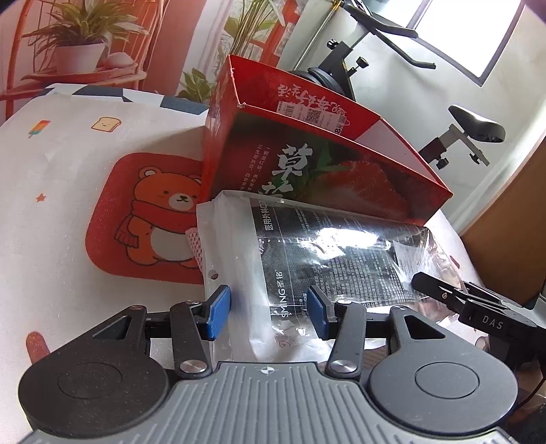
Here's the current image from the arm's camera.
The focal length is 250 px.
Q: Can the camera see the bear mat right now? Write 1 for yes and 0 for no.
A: 1
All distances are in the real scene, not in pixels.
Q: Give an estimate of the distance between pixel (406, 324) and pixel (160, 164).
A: 12.0 in
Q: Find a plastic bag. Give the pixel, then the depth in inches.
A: (328, 260), 7.4 in
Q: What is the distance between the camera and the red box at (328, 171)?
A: 9.0 in
